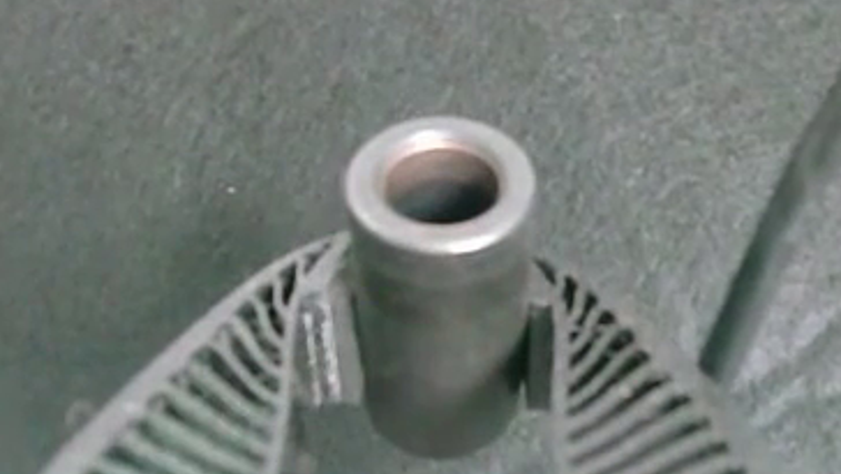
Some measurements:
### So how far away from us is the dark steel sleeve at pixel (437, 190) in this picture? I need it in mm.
Depth: 117 mm.

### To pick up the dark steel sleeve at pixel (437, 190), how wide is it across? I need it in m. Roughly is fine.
About 0.02 m across.

